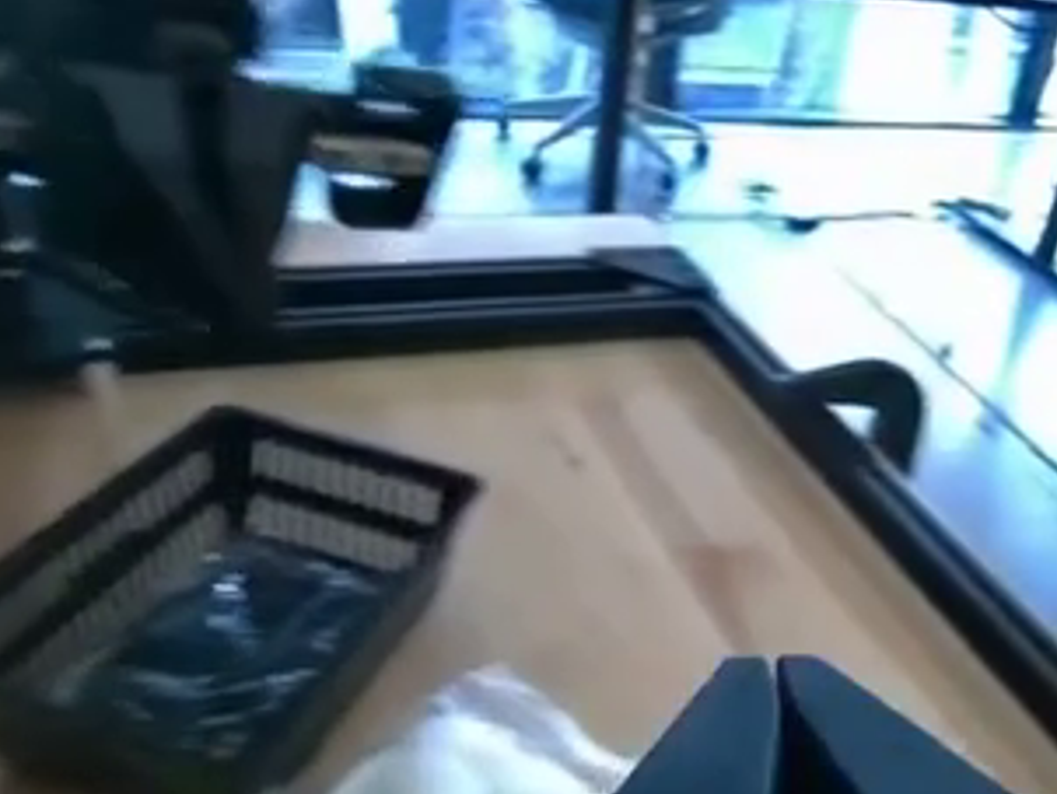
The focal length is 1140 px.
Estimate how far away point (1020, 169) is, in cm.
392.1
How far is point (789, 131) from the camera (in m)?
3.83
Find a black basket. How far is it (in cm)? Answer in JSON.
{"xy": [327, 498], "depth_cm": 42.7}
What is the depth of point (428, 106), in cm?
36.3
